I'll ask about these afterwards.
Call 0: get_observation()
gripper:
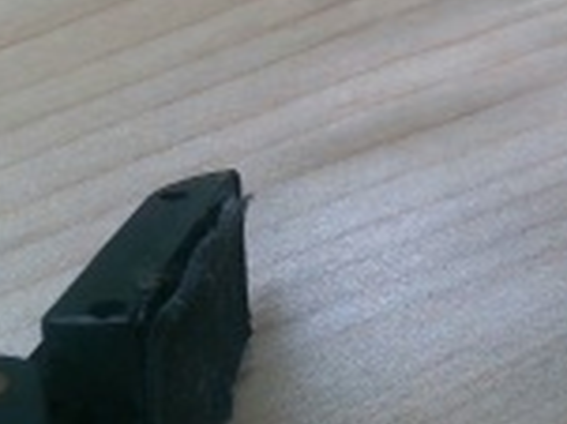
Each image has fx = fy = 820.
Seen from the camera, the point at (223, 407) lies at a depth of 9.7 centimetres.
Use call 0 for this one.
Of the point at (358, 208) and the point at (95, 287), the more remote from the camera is the point at (358, 208).
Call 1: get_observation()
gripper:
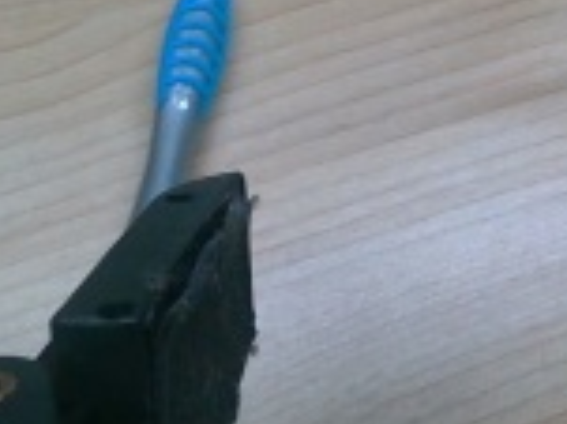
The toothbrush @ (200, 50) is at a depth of 17.3 centimetres.
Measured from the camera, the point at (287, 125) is 17.4 centimetres away.
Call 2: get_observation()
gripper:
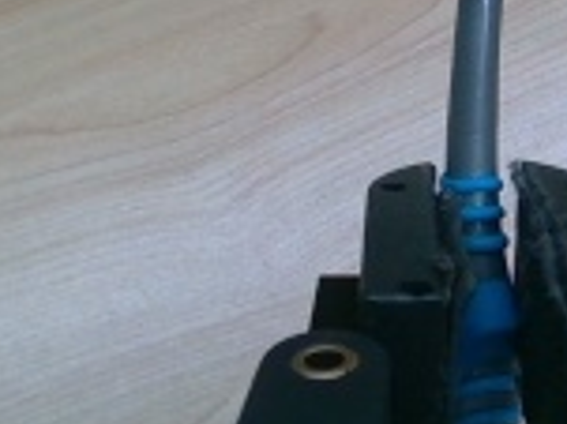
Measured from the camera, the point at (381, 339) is 8.0 centimetres away.
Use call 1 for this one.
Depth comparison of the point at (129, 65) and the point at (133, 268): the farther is the point at (129, 65).
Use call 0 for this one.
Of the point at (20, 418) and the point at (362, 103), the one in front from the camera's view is the point at (20, 418).
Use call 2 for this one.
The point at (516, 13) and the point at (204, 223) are 11.4 centimetres apart.
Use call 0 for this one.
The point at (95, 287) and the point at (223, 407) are 3.0 centimetres apart.
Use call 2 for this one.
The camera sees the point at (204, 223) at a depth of 22.3 centimetres.
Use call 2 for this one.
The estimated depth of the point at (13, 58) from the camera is 24.9 centimetres.
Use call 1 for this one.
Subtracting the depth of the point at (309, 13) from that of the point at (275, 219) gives -2.7 centimetres.
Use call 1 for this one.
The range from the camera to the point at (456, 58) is 18.1 centimetres.
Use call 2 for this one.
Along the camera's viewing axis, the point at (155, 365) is 20.9 centimetres out.
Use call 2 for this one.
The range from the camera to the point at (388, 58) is 23.9 centimetres.
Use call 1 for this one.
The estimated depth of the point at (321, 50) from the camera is 18.5 centimetres.
